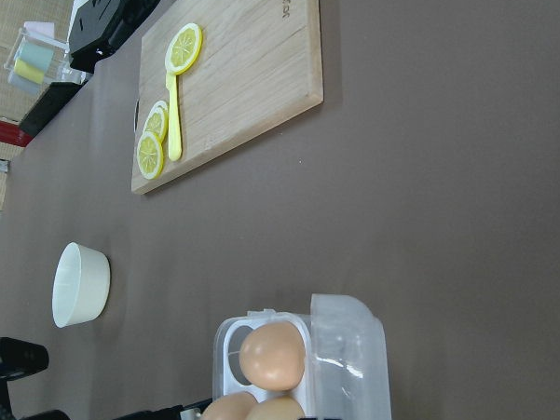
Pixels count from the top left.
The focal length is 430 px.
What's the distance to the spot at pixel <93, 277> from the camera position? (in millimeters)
592
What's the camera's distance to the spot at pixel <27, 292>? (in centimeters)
96.6
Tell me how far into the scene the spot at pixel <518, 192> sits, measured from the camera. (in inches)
8.8
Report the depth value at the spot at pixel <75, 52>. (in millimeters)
874
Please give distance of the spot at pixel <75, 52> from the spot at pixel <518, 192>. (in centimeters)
90.0
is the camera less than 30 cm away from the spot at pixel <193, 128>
no
